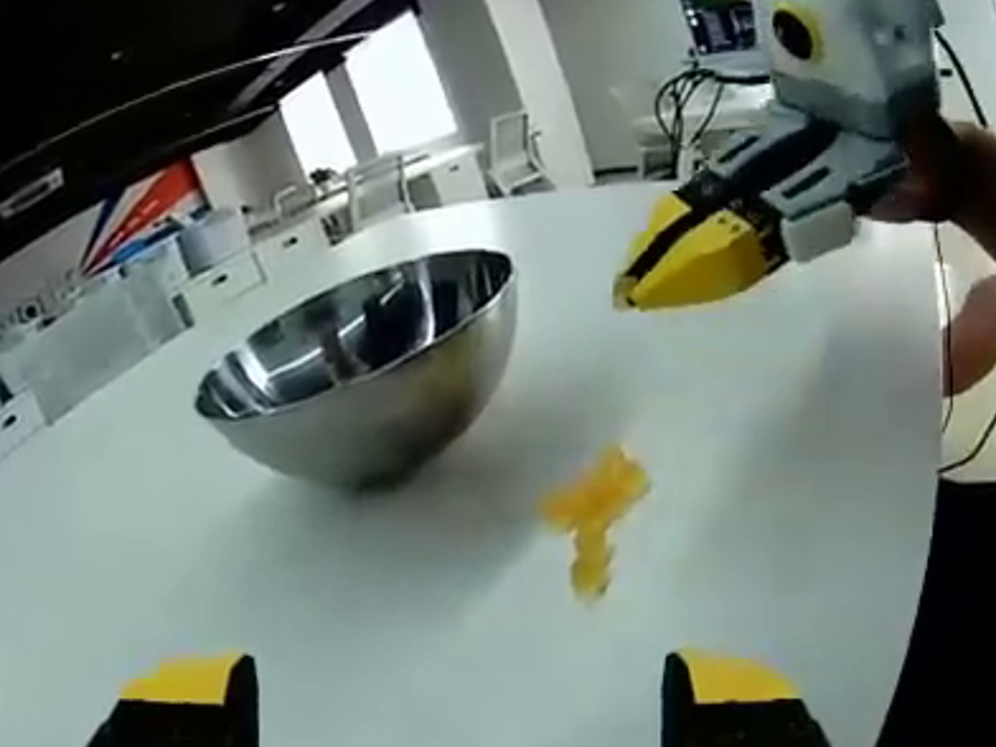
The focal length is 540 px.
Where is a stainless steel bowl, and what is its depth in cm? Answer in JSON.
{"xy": [351, 392], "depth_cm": 22.8}
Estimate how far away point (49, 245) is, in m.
5.950
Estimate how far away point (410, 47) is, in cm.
458.7
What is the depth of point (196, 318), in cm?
221.0
